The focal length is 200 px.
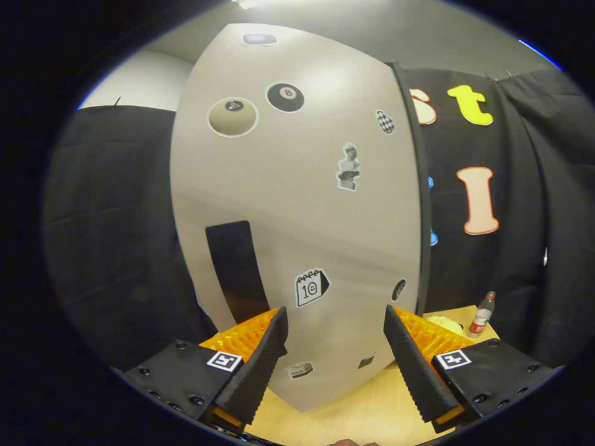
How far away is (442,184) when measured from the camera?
0.609m

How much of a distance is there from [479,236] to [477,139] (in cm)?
47.3

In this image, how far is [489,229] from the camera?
53.4 centimetres

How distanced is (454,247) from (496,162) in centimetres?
46.4

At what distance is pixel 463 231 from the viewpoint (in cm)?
59.0

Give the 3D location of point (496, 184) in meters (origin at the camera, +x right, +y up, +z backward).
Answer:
(0.764, 0.196, -0.499)

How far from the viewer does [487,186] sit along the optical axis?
521 mm

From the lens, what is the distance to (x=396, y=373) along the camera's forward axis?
1.245 feet

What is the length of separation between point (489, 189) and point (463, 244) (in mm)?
285

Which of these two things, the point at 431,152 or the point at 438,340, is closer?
the point at 438,340

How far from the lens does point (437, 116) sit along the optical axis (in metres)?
0.573

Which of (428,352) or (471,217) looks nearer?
(428,352)

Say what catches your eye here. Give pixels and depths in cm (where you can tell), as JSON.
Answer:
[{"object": "light wooden table", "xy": [364, 409]}, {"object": "shoe cabinet door", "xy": [303, 204]}, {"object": "red label", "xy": [477, 327], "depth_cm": 37.5}]

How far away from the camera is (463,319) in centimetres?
50.2

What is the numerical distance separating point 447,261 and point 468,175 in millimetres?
411

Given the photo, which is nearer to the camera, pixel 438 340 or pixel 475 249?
pixel 438 340

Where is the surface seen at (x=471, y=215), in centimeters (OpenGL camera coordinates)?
(65.8, 4.4, -56.8)

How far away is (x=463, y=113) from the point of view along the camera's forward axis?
51.3 cm
